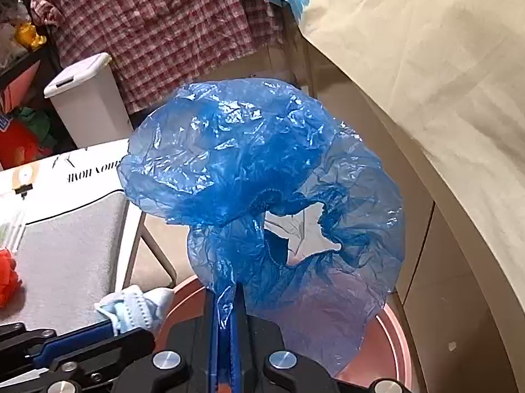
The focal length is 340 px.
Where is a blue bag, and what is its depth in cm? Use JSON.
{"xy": [227, 153], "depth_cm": 10.7}
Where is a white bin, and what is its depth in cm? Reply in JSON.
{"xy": [83, 94], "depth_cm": 94.3}
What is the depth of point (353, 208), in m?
0.122
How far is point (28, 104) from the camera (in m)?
1.001
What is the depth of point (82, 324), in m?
0.270
